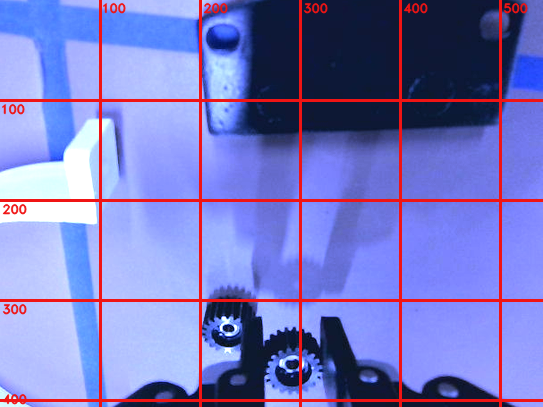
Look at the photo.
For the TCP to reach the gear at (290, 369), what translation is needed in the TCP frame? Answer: 0.0 inches left, 0.2 inches down and 0.5 inches back
